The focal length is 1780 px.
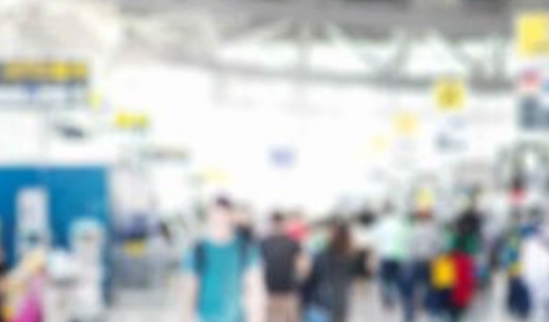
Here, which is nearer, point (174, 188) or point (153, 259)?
point (153, 259)

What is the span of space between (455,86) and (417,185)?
10.6 metres

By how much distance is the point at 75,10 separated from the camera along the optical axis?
3268 centimetres

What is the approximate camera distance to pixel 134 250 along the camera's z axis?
3451 centimetres

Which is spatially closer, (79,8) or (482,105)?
(79,8)

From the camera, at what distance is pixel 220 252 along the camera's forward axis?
11.0 metres

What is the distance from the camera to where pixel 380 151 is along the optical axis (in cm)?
5304

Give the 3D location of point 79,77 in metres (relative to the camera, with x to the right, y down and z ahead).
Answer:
(-2.32, -0.99, 21.25)

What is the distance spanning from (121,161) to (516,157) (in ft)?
27.0

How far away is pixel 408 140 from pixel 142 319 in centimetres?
1473

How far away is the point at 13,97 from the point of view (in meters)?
21.4

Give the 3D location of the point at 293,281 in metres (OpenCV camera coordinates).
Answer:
(0.17, 1.14, 16.74)

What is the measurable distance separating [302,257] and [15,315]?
2.85 m

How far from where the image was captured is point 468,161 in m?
46.2

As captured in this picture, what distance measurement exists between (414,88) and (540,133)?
39.9 metres

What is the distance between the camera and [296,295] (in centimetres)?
1744

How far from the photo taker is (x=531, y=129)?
817 inches

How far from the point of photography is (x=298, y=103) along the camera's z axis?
202 ft

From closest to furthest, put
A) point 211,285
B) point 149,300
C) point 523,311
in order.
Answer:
point 211,285
point 523,311
point 149,300

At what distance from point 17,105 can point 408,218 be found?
311 inches

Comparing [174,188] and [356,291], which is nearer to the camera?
[356,291]

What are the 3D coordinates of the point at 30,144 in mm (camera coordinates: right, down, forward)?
(-5082, -346, 37358)

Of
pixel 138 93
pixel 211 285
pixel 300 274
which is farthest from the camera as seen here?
pixel 138 93
